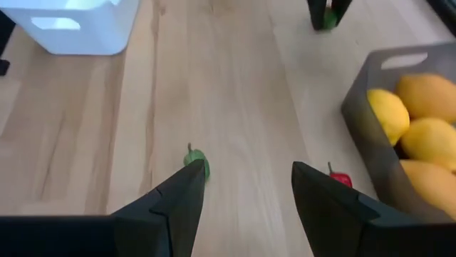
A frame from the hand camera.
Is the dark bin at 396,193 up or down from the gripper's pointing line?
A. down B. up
A.
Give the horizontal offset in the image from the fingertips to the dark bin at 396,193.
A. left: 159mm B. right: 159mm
B.
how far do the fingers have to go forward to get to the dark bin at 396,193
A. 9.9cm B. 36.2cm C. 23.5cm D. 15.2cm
A.
